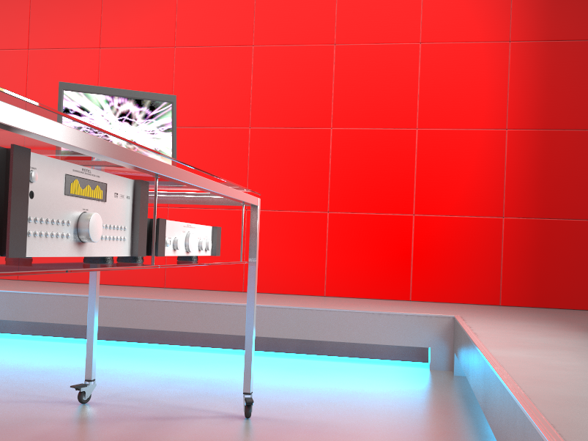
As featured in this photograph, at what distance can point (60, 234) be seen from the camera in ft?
3.11

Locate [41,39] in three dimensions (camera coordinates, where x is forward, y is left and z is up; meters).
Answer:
(4.24, 1.63, 1.17)

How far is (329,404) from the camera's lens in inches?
86.4

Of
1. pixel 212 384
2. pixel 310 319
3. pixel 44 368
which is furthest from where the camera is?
pixel 310 319

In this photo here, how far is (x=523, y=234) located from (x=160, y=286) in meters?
2.17

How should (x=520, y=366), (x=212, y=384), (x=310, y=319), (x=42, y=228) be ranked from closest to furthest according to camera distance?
(x=42, y=228) < (x=520, y=366) < (x=212, y=384) < (x=310, y=319)

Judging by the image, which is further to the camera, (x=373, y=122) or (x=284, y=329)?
(x=373, y=122)

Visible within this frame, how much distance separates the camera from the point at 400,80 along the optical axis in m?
3.82

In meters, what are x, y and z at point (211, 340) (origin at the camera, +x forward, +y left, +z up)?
(3.32, 0.43, -0.62)

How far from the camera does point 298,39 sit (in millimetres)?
3943

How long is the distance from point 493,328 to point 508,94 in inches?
68.3

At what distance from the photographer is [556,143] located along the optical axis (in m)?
3.65

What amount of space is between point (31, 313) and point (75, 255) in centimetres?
254

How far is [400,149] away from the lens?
3.80 meters

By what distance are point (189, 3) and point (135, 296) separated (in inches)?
75.0

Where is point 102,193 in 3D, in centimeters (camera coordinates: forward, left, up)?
(107, 32, 5)

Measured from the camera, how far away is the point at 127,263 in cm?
128

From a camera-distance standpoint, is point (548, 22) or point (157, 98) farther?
point (548, 22)

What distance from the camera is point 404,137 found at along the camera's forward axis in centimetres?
380

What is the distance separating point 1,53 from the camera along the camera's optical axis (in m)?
4.28

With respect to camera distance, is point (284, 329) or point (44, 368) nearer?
point (44, 368)

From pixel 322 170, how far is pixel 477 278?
1.09 meters

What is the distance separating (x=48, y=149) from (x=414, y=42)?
118 inches
